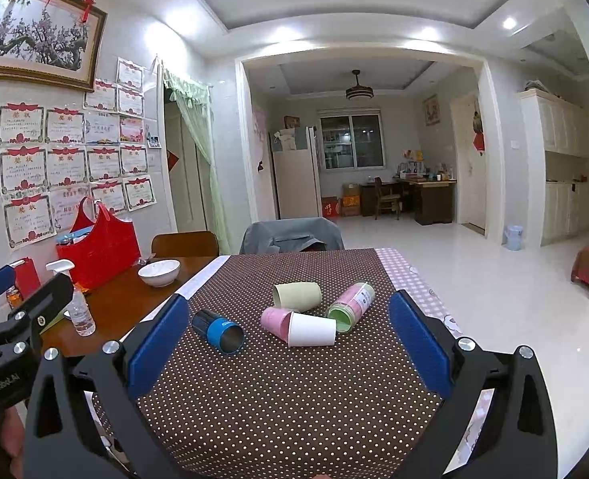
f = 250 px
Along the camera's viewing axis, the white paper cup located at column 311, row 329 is 44.1 centimeters out.
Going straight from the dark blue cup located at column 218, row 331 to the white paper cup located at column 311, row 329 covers 17.6 centimeters.
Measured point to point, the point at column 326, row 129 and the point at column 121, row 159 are 446.3 centimeters apart.
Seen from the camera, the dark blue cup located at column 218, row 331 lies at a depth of 43.7 centimeters.
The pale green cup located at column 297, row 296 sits 56.2 centimeters from the camera.
